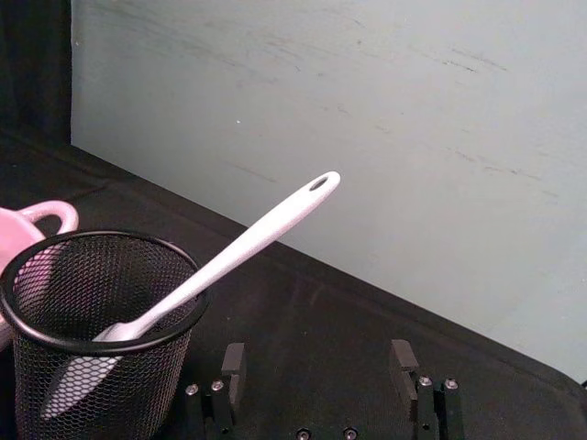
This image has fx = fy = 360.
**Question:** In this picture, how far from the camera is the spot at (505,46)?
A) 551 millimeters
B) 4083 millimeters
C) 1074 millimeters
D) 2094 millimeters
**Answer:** A) 551 millimeters

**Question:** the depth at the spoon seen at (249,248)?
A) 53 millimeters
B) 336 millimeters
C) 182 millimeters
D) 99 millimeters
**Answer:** C) 182 millimeters

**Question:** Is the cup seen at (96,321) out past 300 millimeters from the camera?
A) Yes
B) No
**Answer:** B) No

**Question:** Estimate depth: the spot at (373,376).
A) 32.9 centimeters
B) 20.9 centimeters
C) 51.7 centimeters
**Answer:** A) 32.9 centimeters

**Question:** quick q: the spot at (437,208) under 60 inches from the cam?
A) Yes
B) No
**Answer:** A) Yes

